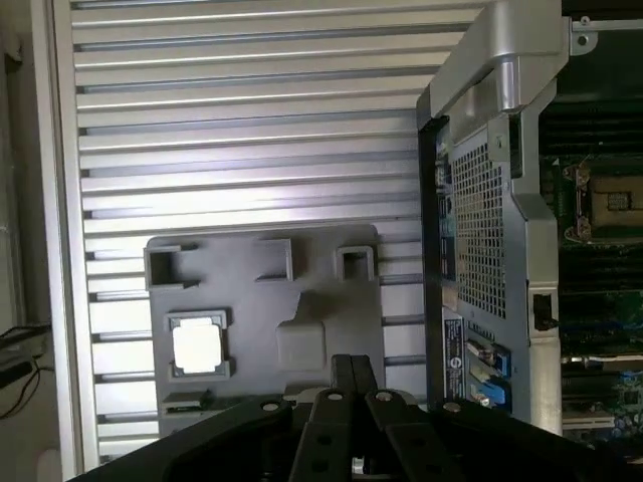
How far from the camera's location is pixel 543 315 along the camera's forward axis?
0.678 feet

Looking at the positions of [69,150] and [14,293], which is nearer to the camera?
[69,150]

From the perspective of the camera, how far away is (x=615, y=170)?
357 mm

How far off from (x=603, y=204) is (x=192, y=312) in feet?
1.265

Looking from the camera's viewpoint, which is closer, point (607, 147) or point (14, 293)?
point (607, 147)

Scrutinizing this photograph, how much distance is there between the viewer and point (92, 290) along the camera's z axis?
14.64 inches

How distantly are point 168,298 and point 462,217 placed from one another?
0.266m

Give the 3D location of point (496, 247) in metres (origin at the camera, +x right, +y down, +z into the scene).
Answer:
(0.108, 0.001, 0.241)

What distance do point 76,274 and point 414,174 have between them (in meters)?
0.332

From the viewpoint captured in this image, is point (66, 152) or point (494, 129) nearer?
point (494, 129)

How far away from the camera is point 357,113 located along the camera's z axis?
36.8 centimetres

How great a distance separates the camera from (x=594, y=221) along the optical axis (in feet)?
1.169

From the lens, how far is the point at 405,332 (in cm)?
37.3

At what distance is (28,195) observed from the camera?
1.156 metres

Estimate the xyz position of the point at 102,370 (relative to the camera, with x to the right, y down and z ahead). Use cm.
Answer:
(-20.7, 11.9, 37.3)

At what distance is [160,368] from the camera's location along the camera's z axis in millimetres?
365

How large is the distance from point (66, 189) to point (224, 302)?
0.184 meters

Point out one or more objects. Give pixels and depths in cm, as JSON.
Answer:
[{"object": "socket", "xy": [615, 200], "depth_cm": 35.6}]
